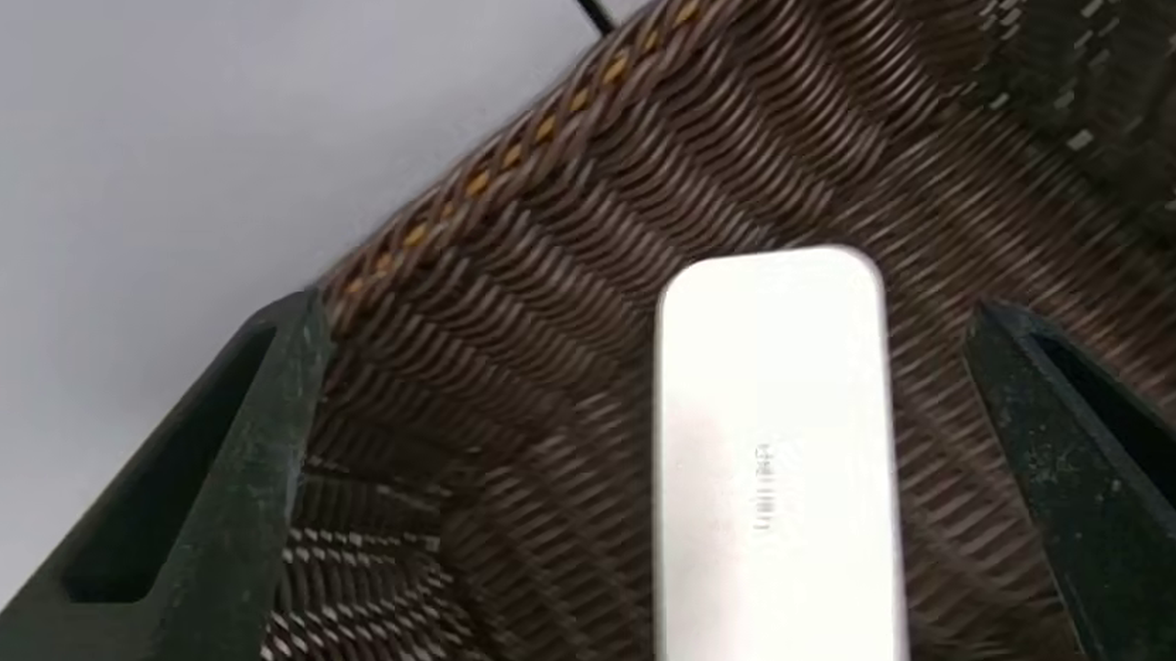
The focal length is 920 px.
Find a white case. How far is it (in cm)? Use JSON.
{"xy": [780, 551], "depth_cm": 23.6}
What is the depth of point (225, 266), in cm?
22.6
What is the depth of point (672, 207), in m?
0.259
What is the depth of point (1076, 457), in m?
0.098
